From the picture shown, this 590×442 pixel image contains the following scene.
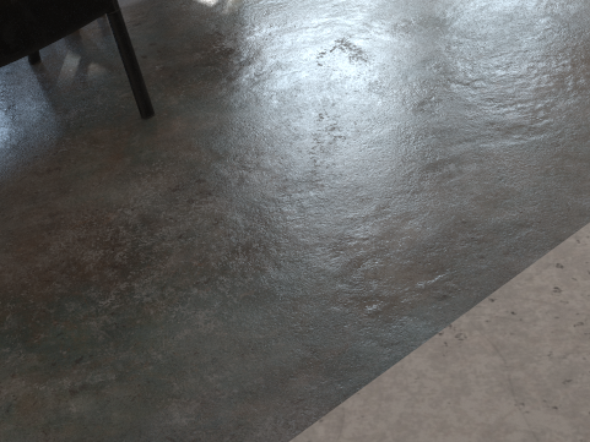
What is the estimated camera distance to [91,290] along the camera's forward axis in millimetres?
2626

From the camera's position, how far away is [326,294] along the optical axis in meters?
2.50

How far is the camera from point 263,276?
259cm

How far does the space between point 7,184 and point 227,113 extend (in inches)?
27.4

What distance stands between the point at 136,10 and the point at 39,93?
67cm

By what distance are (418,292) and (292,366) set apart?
35 centimetres

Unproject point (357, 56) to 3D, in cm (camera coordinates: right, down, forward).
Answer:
(20, -52, 349)

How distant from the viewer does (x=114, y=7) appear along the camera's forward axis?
10.5 feet

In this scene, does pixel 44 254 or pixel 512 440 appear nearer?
pixel 512 440

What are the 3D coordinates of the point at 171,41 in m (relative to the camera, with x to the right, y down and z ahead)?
(-0.44, -0.64, 3.81)

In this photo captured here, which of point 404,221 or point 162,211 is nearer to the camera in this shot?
point 404,221

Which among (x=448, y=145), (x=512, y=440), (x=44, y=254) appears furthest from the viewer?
(x=448, y=145)

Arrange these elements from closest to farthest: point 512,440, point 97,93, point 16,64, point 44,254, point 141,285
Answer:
point 512,440
point 141,285
point 44,254
point 97,93
point 16,64

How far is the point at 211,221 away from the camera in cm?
281

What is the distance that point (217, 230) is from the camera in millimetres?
2772

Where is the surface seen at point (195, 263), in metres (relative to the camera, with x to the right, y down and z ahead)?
(-0.24, 0.11, 2.66)

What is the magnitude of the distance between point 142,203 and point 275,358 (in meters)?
0.77

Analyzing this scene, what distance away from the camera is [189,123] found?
3.28m

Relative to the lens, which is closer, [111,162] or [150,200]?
[150,200]

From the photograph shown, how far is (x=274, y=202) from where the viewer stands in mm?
2847

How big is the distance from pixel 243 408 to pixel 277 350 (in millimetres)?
182

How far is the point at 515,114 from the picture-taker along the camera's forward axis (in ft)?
10.0

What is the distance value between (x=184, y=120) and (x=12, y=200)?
59cm
